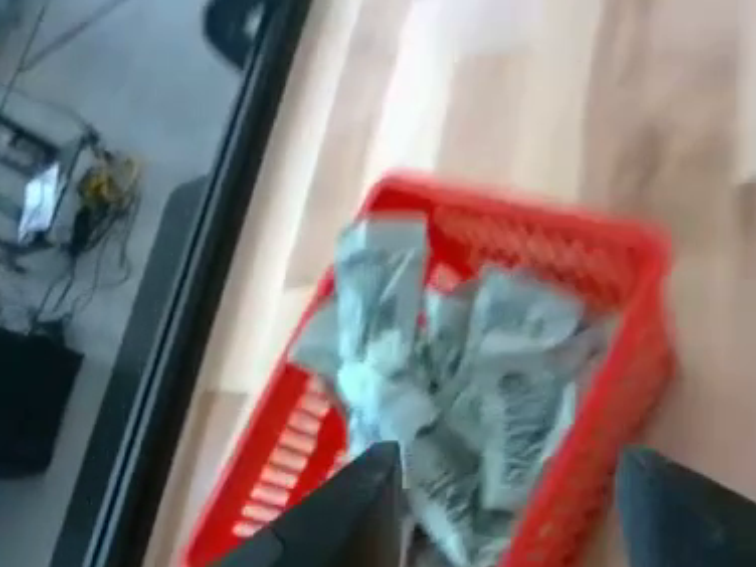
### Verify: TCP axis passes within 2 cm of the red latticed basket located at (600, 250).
no

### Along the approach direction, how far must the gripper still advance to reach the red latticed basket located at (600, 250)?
roughly 7.0 cm

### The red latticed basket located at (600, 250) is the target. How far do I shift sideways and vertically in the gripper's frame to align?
right by 2.8 cm; up by 2.4 cm

